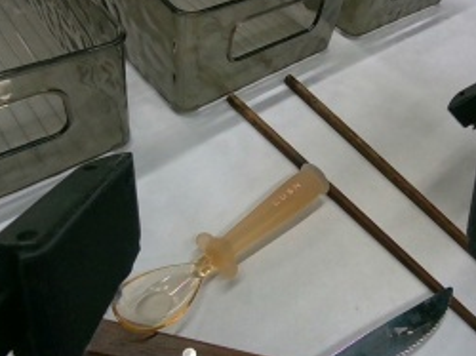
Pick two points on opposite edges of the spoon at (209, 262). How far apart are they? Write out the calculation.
Real size ≈ 12.4 cm
Edges: (120, 321), (328, 186)
Size in pixels = √((328 - 120)² + (321 - 186)²) = 248 px
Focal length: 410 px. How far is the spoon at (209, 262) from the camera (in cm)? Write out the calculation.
Distance = focal length × real size / size in pixels = 410 × 12.4 / 248 = 20.5 cm
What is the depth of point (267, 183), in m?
0.246
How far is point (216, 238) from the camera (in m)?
0.209
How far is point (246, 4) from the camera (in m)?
0.235
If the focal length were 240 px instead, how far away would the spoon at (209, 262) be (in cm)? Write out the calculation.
Distance = focal length × real size / size in pixels = 240 × 12.4 / 248 = 12.0 cm
